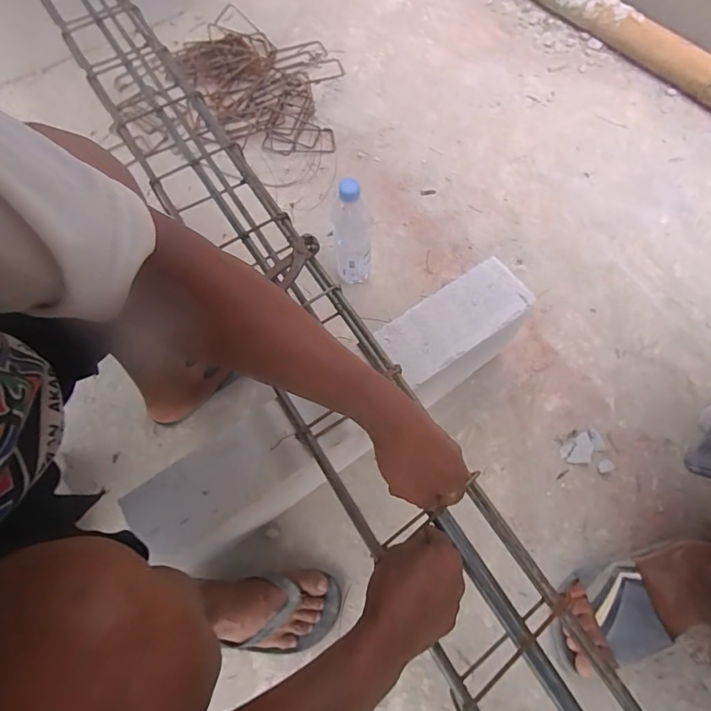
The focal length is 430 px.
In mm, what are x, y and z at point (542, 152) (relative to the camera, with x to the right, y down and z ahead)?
(450, -487, 996)

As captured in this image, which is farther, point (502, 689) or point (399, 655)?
point (502, 689)

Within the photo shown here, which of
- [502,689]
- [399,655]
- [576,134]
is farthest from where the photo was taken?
[576,134]

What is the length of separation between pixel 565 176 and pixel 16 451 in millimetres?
1061

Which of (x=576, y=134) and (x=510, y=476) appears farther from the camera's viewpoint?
(x=576, y=134)

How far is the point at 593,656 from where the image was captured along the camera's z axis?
1.288 feet

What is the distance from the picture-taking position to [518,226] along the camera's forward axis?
0.913m

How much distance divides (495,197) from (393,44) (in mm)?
708

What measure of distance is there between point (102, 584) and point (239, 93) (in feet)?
3.928

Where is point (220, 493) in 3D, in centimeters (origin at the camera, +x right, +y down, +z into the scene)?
(-15.8, 16.3, 53.0)

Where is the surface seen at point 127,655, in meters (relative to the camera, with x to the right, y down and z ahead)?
(-0.113, 0.150, 0.228)

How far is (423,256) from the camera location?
898 mm

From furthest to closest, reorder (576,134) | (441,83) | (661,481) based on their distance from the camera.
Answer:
(441,83), (576,134), (661,481)

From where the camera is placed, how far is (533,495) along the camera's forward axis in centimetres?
70.3

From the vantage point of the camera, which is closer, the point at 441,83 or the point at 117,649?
the point at 117,649

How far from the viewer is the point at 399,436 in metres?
0.332

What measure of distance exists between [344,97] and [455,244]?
1.816 ft

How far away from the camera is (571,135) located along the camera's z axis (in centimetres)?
100.7

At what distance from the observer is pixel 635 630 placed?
1.864 feet

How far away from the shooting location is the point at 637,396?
29.32 inches

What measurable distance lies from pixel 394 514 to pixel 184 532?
0.311 meters

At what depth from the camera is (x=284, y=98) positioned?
3.628ft

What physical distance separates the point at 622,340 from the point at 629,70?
0.783 metres
